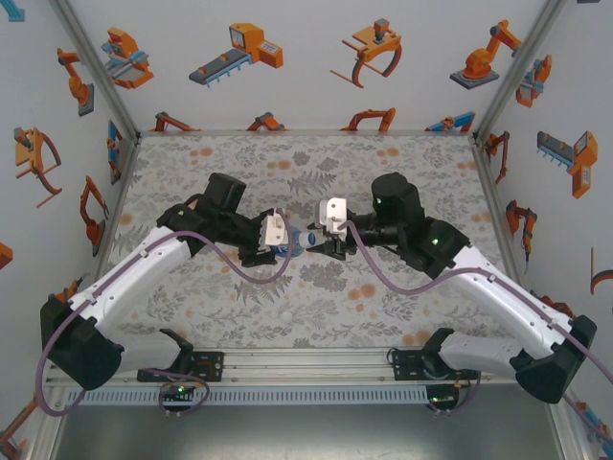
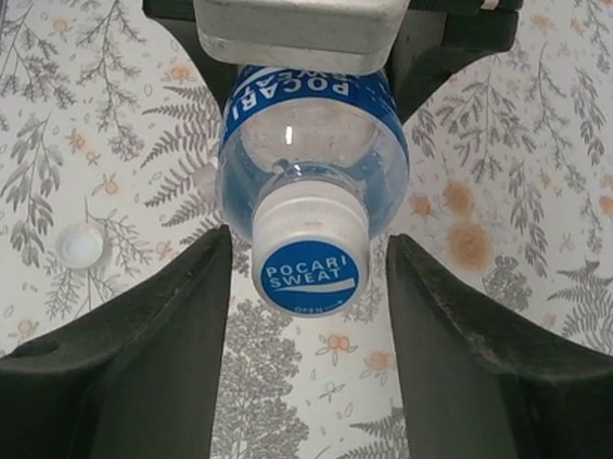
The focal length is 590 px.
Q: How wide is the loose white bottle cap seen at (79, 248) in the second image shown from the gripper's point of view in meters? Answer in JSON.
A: {"answer_m": 0.031}
